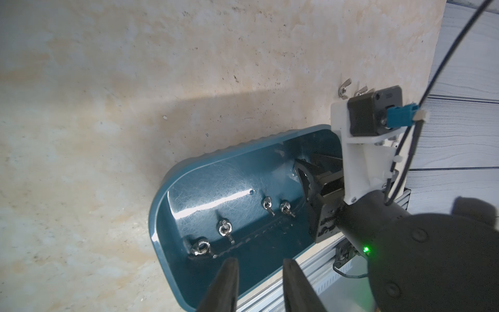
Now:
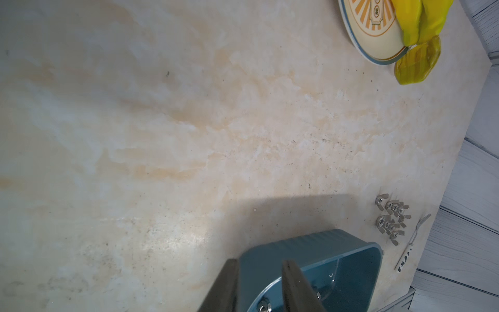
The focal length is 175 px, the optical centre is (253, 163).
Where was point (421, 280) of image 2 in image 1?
[414, 179]
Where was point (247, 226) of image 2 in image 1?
[163, 139]
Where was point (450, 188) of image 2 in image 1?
[436, 69]
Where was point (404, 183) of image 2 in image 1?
[373, 67]
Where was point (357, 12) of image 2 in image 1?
out of view
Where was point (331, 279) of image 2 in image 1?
[303, 188]
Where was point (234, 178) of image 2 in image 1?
[111, 76]
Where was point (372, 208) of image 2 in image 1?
[336, 101]
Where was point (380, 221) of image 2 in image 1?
hidden
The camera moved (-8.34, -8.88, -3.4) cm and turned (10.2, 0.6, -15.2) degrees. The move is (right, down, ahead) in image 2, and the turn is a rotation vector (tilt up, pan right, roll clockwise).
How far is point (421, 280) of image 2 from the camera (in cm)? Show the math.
Match in image 1: (414, 179)
Lens distortion: small, but non-square pixels can throw off triangulation
Estimated depth: about 60.3 cm
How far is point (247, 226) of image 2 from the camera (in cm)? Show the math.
Match in image 1: (163, 139)
Lens distortion: small
Without the rotation = (163, 139) rotated by (-10.2, -0.6, 15.2) degrees = (168, 147)
Disparity in x = 168 - 247 = -79 px
Pixels from centre = 168 - 253 = -85 px
Depth = (focal length * move right - pixels from centre * move ahead) / disparity = (175 * (-8.34) - (-85) * (-3.4)) / (-79) = (-1459.5 - 289) / (-79) = -1748.5 / (-79) = 22.1 cm
